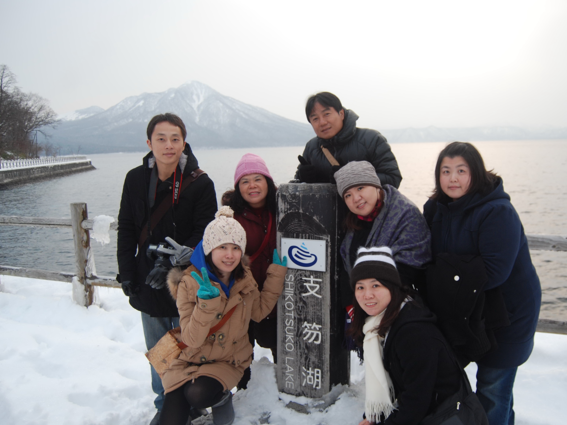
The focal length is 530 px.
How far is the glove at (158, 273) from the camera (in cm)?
252.7
